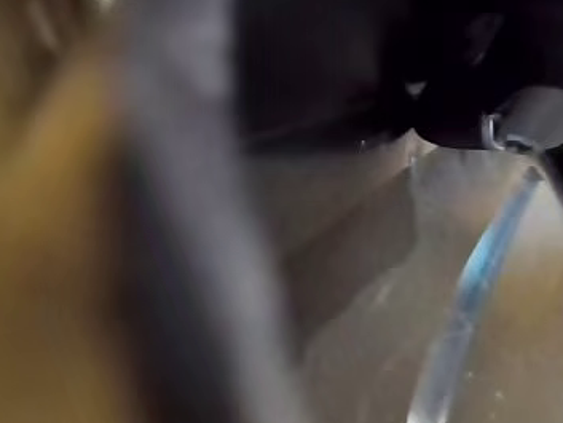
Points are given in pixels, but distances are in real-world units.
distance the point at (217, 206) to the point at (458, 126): 4.6 cm
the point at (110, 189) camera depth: 7.4 cm
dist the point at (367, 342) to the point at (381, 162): 3.6 cm
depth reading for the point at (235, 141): 7.9 cm
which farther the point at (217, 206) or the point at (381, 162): the point at (381, 162)
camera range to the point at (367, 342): 9.8 cm
